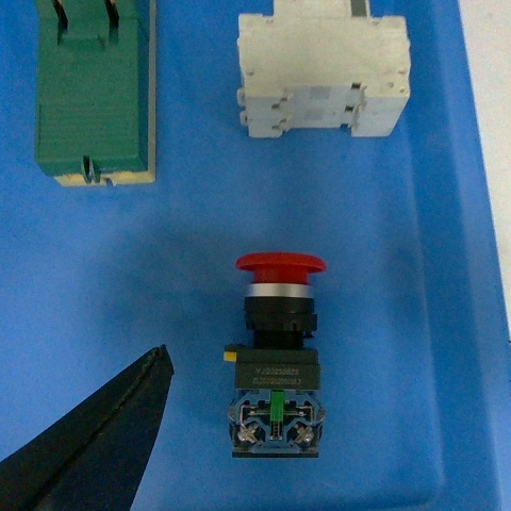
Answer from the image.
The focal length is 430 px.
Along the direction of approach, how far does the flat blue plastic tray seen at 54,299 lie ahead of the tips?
Around 0.076m forward.
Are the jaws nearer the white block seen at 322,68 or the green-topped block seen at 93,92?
The white block — that one's closer.
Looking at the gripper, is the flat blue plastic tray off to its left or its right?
Left, no doubt.
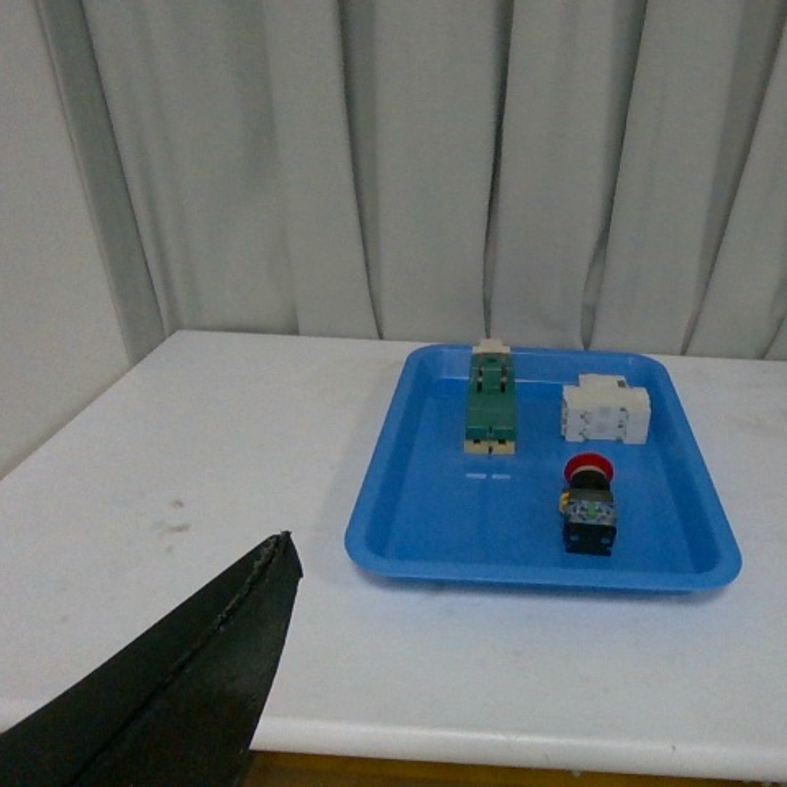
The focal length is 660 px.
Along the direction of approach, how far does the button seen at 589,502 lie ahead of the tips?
Around 0.288m forward.
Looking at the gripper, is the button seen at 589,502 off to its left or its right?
Right, no doubt.
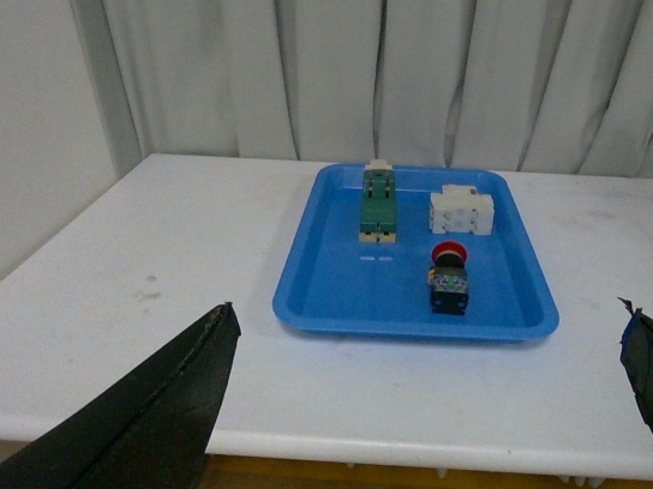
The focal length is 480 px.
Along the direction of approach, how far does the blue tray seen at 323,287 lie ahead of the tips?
Around 0.313m forward.
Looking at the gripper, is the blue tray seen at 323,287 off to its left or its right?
Left, no doubt.
